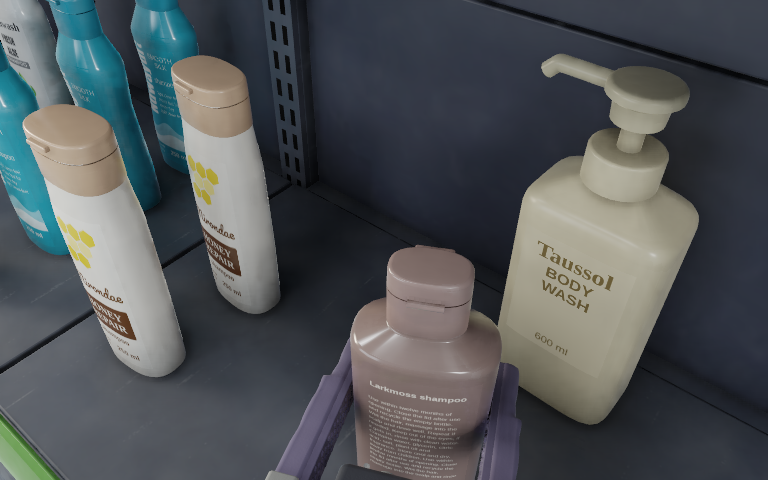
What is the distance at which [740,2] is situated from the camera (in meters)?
0.309

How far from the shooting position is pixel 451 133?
0.471 m

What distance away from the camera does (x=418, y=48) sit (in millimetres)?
450

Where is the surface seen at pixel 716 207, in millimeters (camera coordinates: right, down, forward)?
(194, -19, 370)

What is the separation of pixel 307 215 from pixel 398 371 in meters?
0.332

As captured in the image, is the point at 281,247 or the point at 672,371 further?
the point at 281,247

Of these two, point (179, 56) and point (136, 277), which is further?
point (179, 56)

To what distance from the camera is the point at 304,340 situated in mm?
463

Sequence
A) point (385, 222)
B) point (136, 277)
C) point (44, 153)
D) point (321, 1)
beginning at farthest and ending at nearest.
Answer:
point (385, 222)
point (321, 1)
point (136, 277)
point (44, 153)

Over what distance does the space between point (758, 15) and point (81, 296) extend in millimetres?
480

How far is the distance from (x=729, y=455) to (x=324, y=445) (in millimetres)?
280

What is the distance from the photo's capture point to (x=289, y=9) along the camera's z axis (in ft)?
1.605

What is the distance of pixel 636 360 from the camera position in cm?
39.9

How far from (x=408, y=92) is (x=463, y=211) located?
0.338 feet

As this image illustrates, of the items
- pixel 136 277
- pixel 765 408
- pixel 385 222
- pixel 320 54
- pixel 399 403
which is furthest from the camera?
pixel 385 222

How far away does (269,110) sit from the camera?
0.602 meters

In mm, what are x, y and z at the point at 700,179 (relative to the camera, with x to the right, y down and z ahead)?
(183, -35, 368)

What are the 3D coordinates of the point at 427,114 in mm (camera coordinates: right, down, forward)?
(33, -94, 477)

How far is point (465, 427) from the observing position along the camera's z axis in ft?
0.917

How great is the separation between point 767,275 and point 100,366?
1.422 ft

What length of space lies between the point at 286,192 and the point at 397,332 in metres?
0.362

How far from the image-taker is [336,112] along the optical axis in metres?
0.542

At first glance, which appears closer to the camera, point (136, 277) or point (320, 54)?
point (136, 277)
